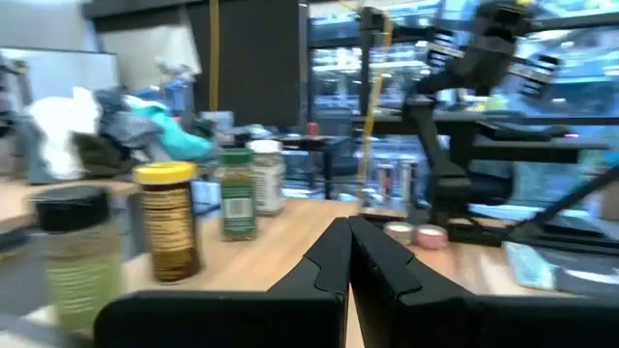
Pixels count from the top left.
**Question:** longest dimension the jars
Give it in cm.
**Answer:** 11.0cm

